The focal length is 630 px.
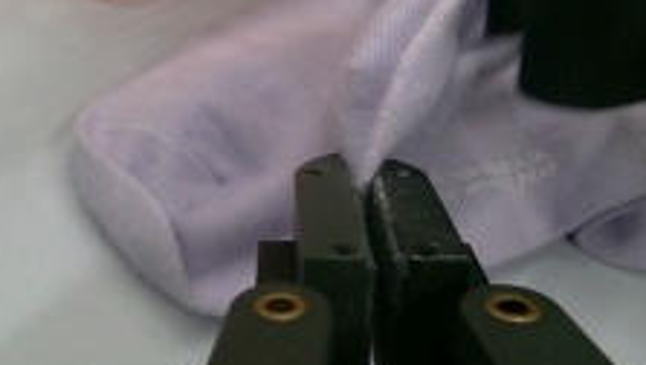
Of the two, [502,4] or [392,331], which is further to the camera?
[502,4]

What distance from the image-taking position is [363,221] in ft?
0.298

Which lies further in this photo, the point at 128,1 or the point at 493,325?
the point at 128,1

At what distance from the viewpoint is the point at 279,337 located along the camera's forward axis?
0.219 feet

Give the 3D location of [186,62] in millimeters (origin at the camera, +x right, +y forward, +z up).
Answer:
(-33, 153, 29)

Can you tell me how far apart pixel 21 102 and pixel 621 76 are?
12.3 centimetres

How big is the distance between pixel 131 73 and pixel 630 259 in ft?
0.461

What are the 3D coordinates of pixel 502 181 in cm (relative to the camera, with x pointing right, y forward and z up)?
(4.2, 15.0, 0.0)

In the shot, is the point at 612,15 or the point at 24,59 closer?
the point at 612,15

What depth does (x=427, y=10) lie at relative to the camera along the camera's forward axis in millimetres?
113

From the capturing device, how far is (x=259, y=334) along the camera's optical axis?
0.067 meters

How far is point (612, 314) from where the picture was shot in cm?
16.3

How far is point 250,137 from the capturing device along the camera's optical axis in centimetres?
14.0

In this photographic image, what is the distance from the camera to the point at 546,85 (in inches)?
3.89

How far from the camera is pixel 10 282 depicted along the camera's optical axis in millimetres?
118

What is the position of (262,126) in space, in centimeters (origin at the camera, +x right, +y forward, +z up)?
(-1.4, 14.3, 1.3)

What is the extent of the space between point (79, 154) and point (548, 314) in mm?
99

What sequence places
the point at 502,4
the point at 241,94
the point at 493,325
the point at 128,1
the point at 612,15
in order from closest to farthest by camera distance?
the point at 493,325 → the point at 612,15 → the point at 502,4 → the point at 241,94 → the point at 128,1

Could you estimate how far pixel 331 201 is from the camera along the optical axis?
0.096 meters

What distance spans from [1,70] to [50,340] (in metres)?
0.069

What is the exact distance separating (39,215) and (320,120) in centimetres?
6.7

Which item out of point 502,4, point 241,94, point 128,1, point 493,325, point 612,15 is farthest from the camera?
point 128,1

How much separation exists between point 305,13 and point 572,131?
0.079 m
